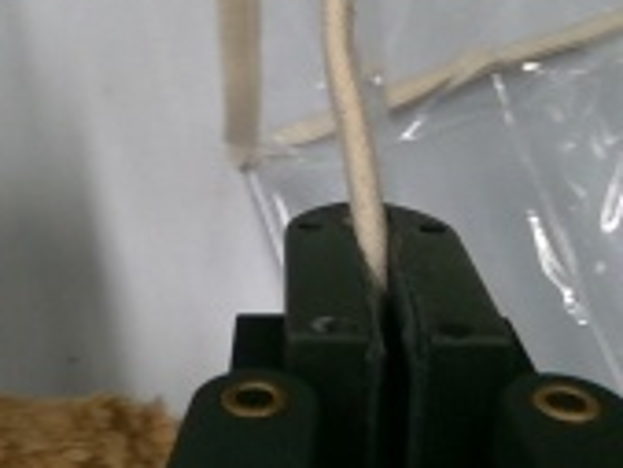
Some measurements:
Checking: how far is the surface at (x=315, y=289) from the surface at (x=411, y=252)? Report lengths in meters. It's about 0.014 meters.
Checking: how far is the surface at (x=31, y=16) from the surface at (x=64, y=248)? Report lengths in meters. It's about 0.112 meters.
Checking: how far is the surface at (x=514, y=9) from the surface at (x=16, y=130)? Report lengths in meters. It's about 0.212 meters.
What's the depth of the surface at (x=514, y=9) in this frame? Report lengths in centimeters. It's 33.4 centimeters away.
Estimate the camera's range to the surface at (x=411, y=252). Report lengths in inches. That's 3.7 inches.
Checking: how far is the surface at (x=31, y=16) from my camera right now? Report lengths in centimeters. I'd say 34.5 centimeters.
